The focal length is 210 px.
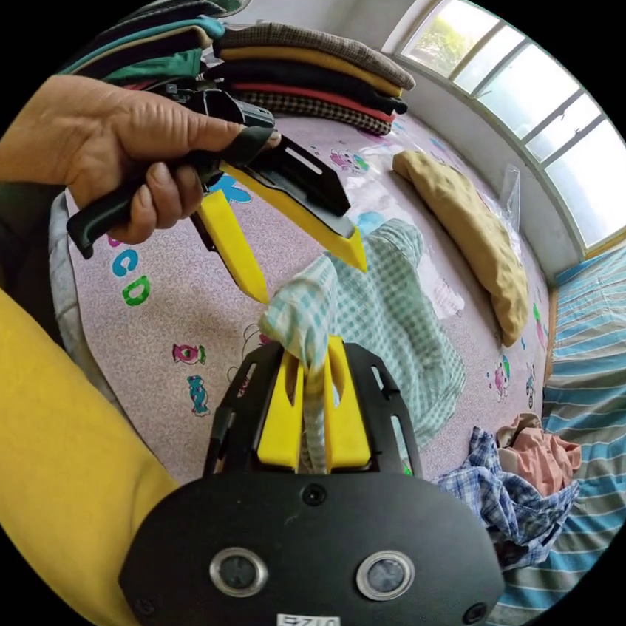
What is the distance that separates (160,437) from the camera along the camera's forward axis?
6.89 inches

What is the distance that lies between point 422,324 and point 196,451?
0.37 m

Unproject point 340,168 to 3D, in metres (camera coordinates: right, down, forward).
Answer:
(0.068, -0.358, 0.441)

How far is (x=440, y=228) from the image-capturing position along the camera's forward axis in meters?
0.51

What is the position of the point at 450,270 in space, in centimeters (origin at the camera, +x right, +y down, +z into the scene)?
(34.7, -11.3, 45.4)

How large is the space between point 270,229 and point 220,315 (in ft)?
0.54

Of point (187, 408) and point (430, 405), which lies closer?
point (187, 408)

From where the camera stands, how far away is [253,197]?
33.3 centimetres

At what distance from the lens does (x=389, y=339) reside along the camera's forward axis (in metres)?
0.30

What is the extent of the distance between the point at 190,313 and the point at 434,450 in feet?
1.50

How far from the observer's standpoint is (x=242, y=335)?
254mm

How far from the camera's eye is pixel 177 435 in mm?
184

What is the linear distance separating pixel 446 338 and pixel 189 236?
0.48 m

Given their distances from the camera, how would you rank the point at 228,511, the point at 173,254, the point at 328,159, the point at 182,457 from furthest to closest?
1. the point at 328,159
2. the point at 173,254
3. the point at 182,457
4. the point at 228,511

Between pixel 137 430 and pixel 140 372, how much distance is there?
0.07 meters

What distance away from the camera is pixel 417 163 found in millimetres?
486

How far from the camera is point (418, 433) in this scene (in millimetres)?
281

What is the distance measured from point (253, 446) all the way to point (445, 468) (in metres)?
0.44

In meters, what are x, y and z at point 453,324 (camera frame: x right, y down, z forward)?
(0.310, 0.018, 0.395)

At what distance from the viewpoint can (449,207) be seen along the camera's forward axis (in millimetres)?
458

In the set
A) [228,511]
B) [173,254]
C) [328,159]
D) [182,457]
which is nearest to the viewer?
[228,511]

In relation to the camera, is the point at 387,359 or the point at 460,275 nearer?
the point at 387,359

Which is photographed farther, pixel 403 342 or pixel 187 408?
pixel 403 342
